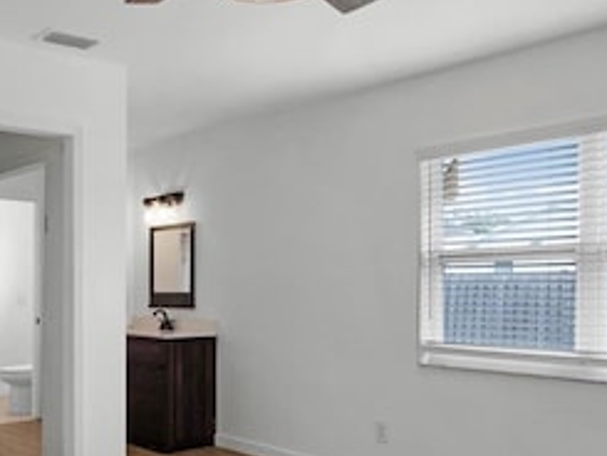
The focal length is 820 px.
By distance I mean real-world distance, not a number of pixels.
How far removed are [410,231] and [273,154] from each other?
1363mm

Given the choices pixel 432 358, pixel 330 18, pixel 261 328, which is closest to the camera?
pixel 330 18

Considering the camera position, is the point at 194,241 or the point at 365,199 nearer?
the point at 365,199

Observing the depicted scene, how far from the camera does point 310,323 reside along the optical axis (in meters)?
5.56

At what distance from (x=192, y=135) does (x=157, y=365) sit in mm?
1905

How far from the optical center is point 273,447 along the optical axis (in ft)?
18.8

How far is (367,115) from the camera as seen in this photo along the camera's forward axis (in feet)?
17.3

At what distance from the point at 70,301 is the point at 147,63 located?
1377 millimetres

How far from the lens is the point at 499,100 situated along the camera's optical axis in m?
4.60

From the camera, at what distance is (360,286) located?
5.25 metres

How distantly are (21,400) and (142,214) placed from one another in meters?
2.16

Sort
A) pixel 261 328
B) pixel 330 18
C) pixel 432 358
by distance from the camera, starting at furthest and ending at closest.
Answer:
pixel 261 328 > pixel 432 358 > pixel 330 18

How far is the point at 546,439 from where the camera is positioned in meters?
4.26

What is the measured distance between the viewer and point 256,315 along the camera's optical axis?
5.96m

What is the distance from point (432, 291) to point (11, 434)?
12.4 feet

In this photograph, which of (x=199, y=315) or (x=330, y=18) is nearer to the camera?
(x=330, y=18)

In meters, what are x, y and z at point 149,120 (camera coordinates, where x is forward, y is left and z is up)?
(6.04, 1.16, 0.80)

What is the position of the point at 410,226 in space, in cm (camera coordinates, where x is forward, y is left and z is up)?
(500, -62, 0)

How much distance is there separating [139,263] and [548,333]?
3824 mm

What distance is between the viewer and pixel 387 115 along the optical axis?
5.16 metres

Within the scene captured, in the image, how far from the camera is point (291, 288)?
5.71 meters

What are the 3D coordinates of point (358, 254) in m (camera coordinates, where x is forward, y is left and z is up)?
(5.28, -0.33, -0.18)

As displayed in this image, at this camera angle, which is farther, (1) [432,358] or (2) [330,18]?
(1) [432,358]
